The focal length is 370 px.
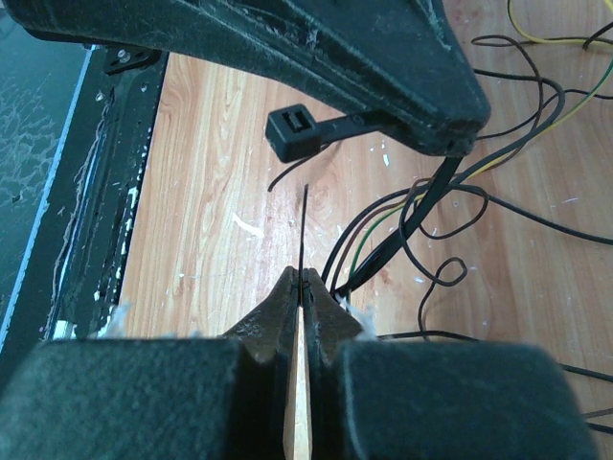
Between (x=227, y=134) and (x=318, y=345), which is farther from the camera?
(x=227, y=134)

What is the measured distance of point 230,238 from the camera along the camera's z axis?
27.2cm

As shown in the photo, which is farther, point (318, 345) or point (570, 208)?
point (570, 208)

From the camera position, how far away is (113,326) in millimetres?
285

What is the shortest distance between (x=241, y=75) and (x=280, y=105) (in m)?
0.06

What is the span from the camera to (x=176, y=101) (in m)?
0.35

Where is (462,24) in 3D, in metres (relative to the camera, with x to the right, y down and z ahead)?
(0.112, -0.144, 0.261)

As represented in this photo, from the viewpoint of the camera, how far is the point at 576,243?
0.19 m

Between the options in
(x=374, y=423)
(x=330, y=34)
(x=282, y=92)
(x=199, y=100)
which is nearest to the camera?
(x=374, y=423)

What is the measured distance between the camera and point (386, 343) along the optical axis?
34 mm

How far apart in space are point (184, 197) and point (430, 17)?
0.839 ft

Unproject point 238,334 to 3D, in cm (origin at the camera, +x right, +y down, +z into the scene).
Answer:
(-1.4, 2.3, 8.1)

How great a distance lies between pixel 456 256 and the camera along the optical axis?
0.688ft

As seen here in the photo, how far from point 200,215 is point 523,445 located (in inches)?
11.02

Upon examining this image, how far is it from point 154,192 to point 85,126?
0.487 ft

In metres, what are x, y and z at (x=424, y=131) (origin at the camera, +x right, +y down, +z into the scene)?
(0.024, -0.019, 0.073)

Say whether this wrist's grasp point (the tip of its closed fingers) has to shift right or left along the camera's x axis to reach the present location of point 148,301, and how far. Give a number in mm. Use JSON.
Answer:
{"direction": "left", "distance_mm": 110}

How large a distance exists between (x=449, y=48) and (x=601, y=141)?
18.6 cm

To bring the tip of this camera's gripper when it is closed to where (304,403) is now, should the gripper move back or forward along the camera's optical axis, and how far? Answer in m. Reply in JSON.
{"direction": "forward", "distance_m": 0.064}

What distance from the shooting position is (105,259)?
1.037ft

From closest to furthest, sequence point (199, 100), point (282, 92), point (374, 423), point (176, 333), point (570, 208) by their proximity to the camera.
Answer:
point (374, 423) → point (570, 208) → point (176, 333) → point (282, 92) → point (199, 100)

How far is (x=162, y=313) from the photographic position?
0.890 feet

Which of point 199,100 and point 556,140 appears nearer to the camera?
point 556,140

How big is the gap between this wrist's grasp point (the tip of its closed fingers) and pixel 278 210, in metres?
0.12

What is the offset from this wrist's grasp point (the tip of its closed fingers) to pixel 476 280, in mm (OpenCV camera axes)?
(100, 9, 53)

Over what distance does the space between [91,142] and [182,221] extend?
0.17 metres

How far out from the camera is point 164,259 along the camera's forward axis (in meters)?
0.29
